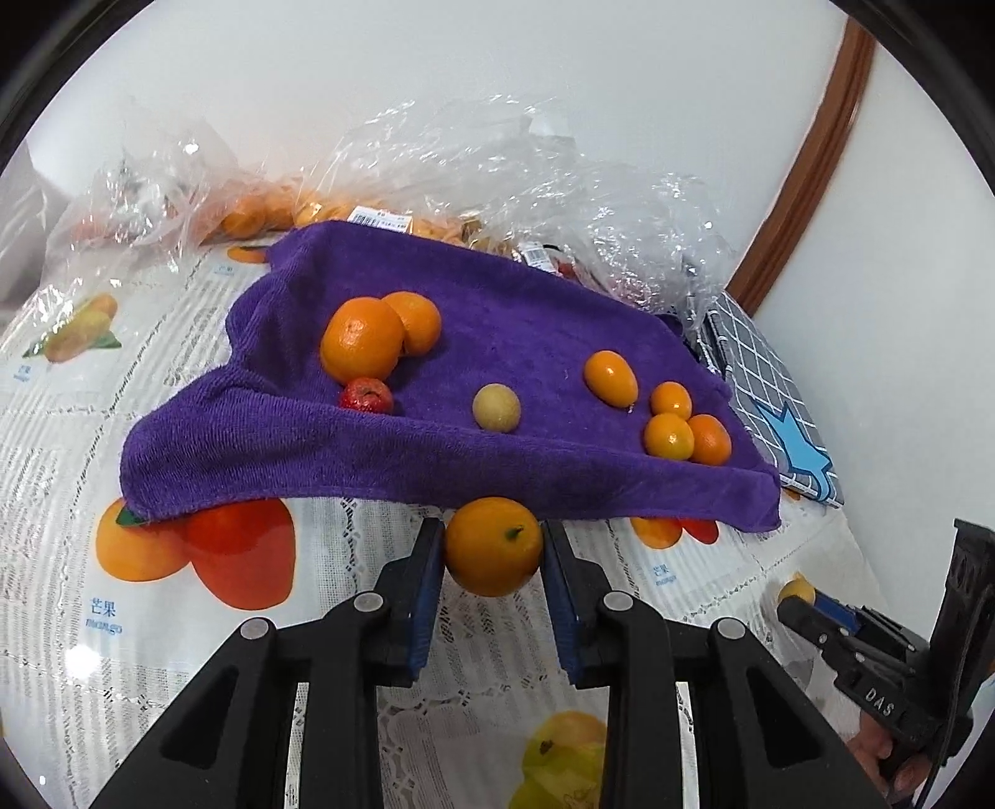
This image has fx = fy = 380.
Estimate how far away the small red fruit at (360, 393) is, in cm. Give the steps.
True size ~ 2.2 cm
Edges: (342, 391), (393, 398)
Size in pixels = sqrt((393 - 342)**2 + (398 - 391)**2) = 51 px
Depth = focal length * true size / size in pixels = 380 * 2.2 / 51 = 16.4 cm
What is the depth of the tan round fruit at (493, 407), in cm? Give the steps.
True size ~ 2.4 cm
Edges: (472, 404), (521, 411)
Size in pixels = sqrt((521 - 472)**2 + (411 - 404)**2) = 49 px
Depth = focal length * true size / size in pixels = 380 * 2.4 / 49 = 18.6 cm
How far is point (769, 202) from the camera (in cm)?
47.1
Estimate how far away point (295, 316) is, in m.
0.169
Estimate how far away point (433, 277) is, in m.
0.277
